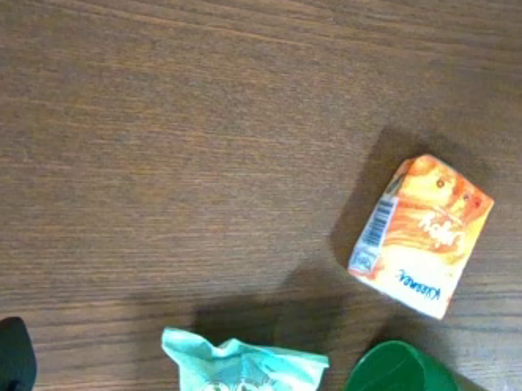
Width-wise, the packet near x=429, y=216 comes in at 5.8 centimeters.
